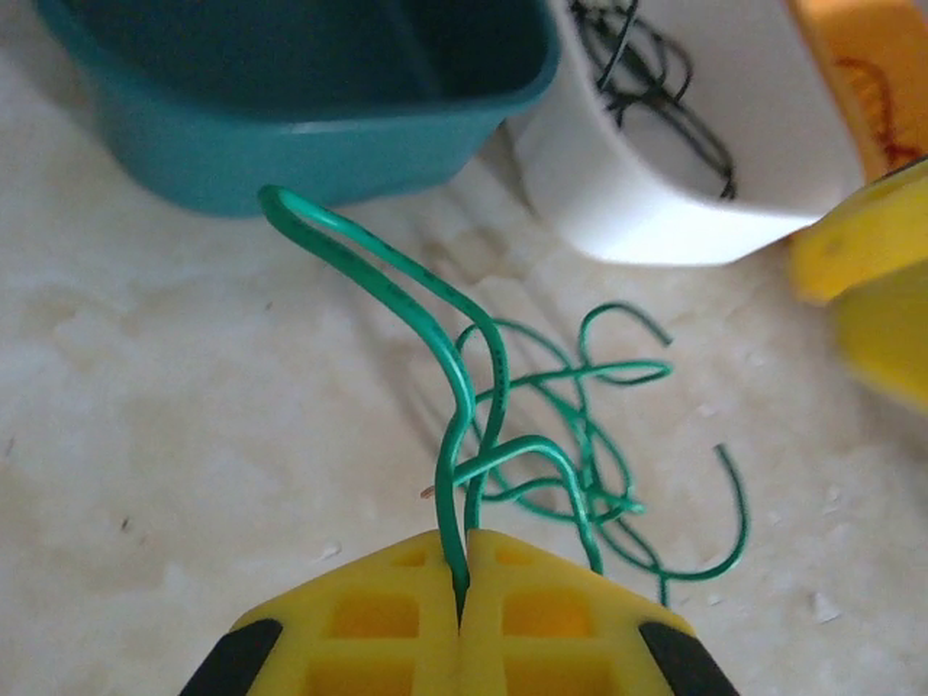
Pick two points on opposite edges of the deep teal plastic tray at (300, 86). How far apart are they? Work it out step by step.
True size ~ 12.3 cm
Opposite edges: (96, 108), (521, 108)
Apparent size = 521 - 96 = 425 px
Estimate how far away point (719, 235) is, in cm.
23.6
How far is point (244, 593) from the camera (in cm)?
16.1
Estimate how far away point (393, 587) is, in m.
0.072
